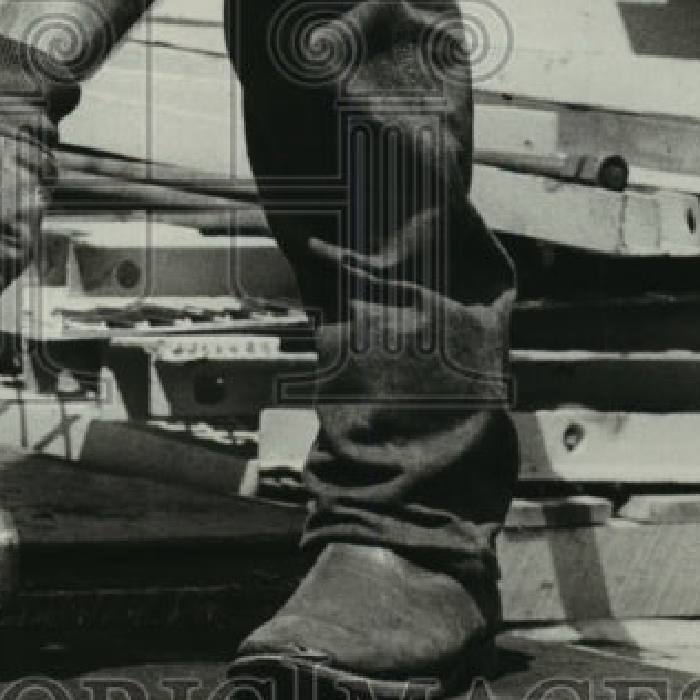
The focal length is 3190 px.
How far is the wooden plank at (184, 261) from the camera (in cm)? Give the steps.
Opposite edges: (43, 256), (287, 262)
True size ≈ 31.6 cm
Apparent size = √((287 − 43)² + (262 − 256)²) = 244 px
Depth = focal length × true size ÷ apparent size = 3190 × 31.6 ÷ 244 = 413.1 cm
